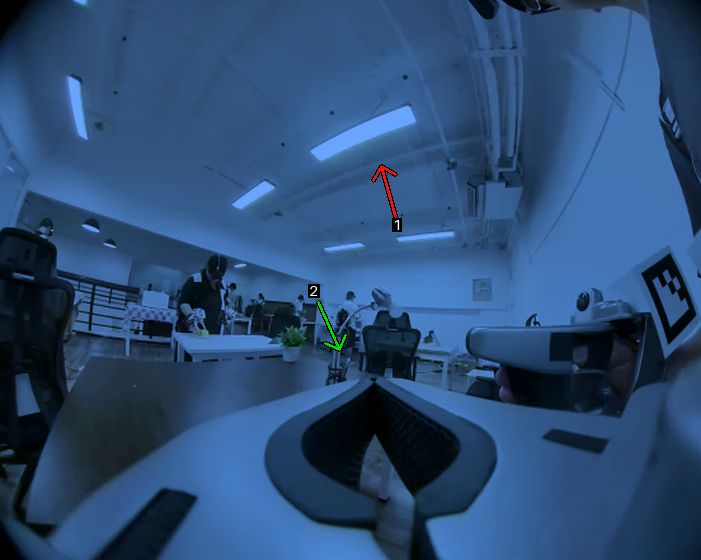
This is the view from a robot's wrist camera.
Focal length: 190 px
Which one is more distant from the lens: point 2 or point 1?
Point 1.
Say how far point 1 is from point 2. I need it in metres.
Approx. 3.14m.
